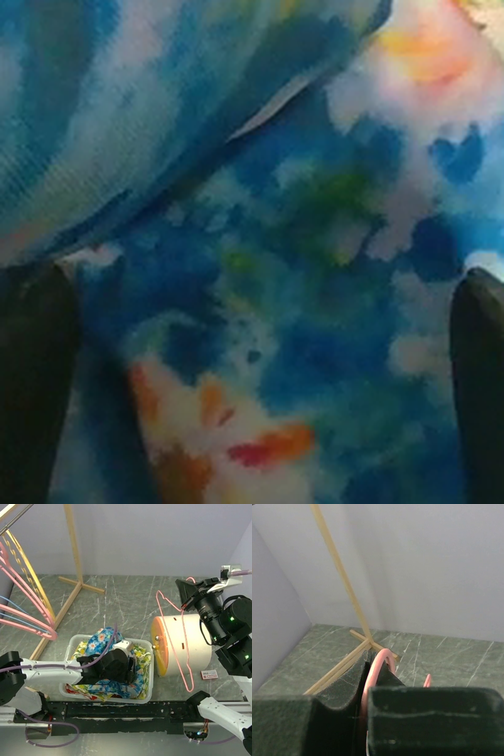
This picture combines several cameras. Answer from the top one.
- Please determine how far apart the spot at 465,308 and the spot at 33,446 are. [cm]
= 5.4
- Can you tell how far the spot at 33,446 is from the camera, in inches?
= 5.1
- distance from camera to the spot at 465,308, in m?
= 0.129
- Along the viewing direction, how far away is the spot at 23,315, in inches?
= 5.0
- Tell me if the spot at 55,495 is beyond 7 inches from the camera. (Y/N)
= N
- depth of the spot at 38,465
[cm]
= 13.3
